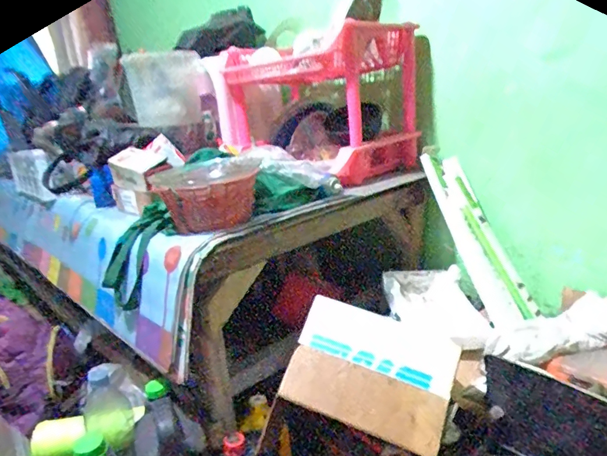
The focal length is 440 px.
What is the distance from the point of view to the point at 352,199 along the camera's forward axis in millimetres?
988

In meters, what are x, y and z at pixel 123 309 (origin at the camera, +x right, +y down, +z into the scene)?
(-0.359, 0.162, 0.879)

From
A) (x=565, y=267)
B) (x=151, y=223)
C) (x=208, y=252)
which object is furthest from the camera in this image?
(x=565, y=267)

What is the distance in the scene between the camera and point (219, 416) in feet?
2.737

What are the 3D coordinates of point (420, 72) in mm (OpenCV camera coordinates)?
(297, -394, 1117)

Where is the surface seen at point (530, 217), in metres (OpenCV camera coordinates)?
(0.529, -0.025, 1.029)

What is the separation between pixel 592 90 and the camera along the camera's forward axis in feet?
2.930

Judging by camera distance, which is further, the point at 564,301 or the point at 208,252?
the point at 564,301

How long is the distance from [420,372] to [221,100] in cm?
88.2

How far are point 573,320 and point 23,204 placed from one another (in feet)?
6.045

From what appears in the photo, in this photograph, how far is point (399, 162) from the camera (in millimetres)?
1088

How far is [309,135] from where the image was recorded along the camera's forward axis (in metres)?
1.200

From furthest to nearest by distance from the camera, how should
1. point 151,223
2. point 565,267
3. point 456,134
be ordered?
1. point 456,134
2. point 565,267
3. point 151,223

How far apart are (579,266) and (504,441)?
16.87 inches

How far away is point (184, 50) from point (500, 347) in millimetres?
973

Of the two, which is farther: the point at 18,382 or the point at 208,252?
the point at 18,382

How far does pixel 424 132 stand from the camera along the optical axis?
1.154 m

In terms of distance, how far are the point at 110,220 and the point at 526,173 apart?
100.1 cm

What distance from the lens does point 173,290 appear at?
2.520 ft

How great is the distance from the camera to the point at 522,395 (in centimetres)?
77.1

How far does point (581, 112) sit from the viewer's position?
91.2cm

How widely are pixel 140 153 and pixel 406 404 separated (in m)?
0.847

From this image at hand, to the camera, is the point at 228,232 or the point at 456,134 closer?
the point at 228,232
